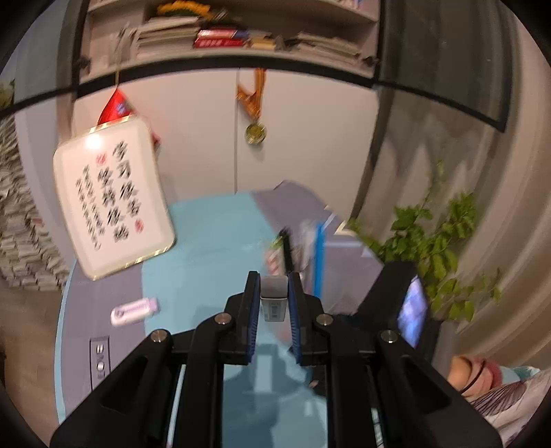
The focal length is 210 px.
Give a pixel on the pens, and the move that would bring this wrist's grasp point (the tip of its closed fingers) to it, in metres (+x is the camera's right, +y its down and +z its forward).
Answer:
[319,255], offset (0.043, -0.004, 0.079)

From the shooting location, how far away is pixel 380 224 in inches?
35.62

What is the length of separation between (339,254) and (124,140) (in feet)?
1.38

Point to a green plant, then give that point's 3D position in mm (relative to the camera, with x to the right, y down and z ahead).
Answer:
(430, 248), at (497, 75, 547)

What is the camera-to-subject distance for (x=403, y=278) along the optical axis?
135 mm

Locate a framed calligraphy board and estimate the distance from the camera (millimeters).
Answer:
(114, 199), 264 millimeters

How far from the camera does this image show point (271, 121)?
1.923 ft

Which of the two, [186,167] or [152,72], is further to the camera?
[186,167]

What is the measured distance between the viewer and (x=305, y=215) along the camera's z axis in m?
0.46

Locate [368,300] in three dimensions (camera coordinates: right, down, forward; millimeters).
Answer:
(64, 52, 129)

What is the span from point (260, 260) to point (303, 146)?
1.571 feet

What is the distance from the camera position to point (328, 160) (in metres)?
0.74

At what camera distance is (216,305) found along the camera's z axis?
26.7cm

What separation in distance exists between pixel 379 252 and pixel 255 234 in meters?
0.41

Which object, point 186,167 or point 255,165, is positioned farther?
point 255,165

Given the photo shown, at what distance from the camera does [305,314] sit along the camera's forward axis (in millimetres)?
83

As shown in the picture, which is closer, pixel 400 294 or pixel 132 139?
pixel 400 294

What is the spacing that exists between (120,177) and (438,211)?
0.87 metres

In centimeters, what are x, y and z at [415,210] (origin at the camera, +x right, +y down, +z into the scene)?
(40.2, -4.2, 51.4)

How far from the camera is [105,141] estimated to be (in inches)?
9.32
